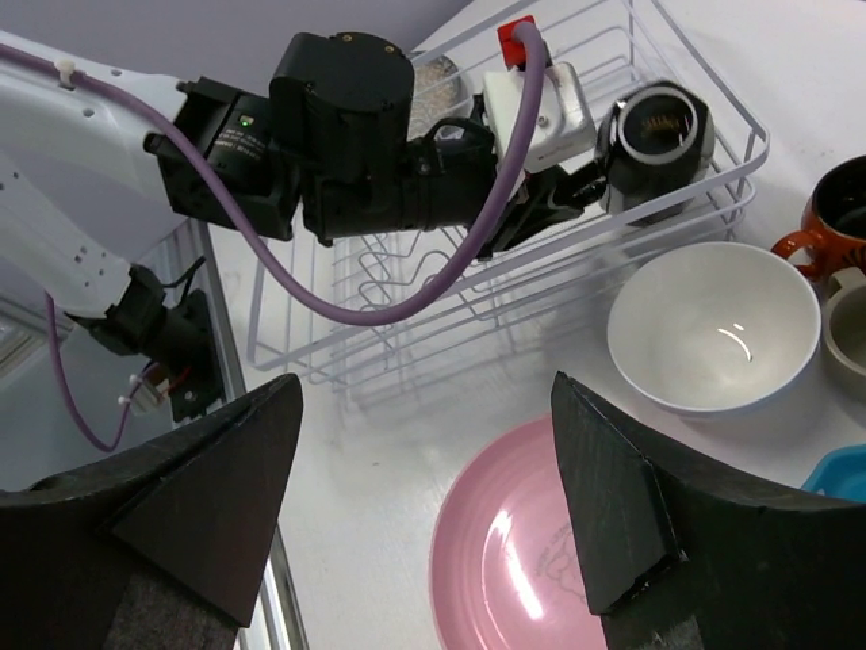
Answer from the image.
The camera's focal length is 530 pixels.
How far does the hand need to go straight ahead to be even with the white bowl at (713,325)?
The white bowl at (713,325): 15.3 cm.
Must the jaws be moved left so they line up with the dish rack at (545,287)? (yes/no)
no
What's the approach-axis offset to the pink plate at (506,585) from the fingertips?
Roughly 1.3 cm.
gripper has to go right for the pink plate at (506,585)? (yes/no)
yes
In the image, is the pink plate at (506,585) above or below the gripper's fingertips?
The pink plate at (506,585) appears below the gripper's fingertips in the image.
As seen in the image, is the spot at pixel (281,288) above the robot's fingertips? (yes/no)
Yes.
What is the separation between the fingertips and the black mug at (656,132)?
roughly 26.1 cm
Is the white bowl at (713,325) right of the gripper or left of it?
I'd say right.
